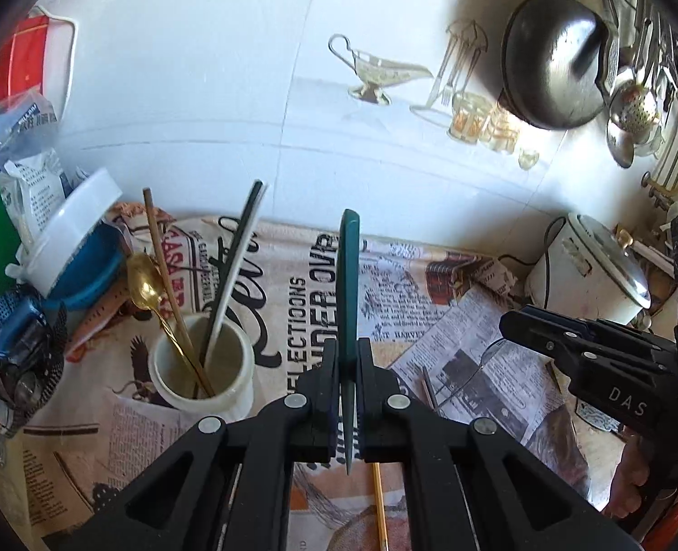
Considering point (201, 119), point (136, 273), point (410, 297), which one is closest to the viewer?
point (136, 273)

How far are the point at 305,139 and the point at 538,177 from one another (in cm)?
39.9

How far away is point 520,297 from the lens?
1.483 feet

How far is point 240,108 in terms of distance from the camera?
282mm

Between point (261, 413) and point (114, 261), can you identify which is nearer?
point (261, 413)

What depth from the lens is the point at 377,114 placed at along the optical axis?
30.7 cm

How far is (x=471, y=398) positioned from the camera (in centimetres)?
31.7

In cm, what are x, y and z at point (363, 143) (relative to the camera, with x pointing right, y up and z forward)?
(3.1, 17.3, 33.6)

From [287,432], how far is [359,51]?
0.35m

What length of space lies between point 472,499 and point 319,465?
23.3cm

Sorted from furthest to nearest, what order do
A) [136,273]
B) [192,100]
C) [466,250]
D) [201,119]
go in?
[466,250] → [201,119] → [192,100] → [136,273]

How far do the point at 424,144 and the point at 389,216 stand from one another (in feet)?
0.41

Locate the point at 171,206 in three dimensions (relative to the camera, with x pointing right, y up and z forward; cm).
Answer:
(-25.6, 10.5, 36.1)

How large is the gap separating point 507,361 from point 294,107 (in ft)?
1.57

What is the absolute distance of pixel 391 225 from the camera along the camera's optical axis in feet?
1.43

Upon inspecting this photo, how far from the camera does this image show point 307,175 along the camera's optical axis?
0.36 meters

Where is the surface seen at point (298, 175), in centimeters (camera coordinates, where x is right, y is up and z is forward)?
(-5.6, 13.6, 36.0)

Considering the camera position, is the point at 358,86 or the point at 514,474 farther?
the point at 358,86

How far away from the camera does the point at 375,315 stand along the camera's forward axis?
0.39 meters

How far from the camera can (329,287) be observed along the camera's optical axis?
0.41 metres

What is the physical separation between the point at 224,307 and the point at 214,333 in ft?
0.09

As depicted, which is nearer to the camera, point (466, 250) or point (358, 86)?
point (358, 86)

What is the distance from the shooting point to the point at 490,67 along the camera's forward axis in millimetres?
250
